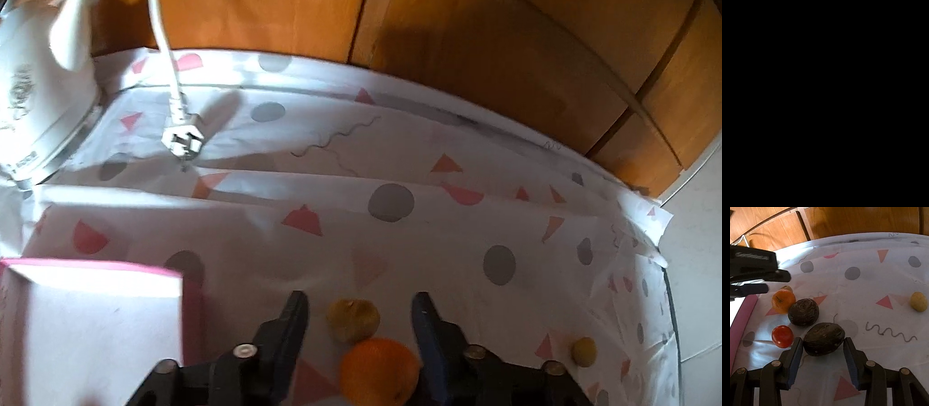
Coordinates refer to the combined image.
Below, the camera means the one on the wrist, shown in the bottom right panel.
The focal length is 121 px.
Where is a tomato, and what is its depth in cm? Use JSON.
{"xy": [782, 336], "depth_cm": 14.0}
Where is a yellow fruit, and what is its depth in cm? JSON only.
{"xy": [919, 301], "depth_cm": 12.4}
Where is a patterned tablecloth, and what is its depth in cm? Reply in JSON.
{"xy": [884, 280], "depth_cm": 18.5}
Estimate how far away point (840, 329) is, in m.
0.12
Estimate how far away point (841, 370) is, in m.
0.11
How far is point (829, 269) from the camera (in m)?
0.24
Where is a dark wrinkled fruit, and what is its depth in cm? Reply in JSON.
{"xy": [823, 338], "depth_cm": 11.0}
